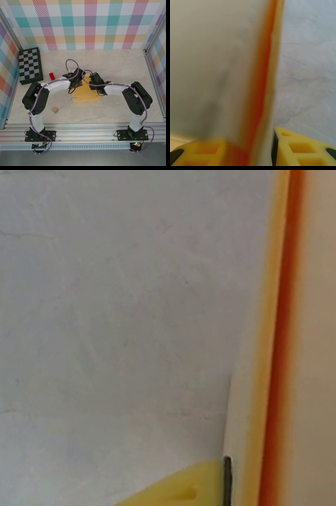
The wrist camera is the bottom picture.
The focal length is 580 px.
Operator: If I'm looking through this camera, how far away is the spot at (170,333)? I need it in centimetres. Roughly is fine. Reply in plain English.
Robot: 14 cm or so.
Operator: does the spot at (92,386) exceed 10 cm in distance from the camera
True or false?
Robot: true
Operator: I want to know how far the spot at (73,172) is from the camera. I need it in centimetres. Roughly is fine. Reply in plain English.
Robot: Around 14 cm.
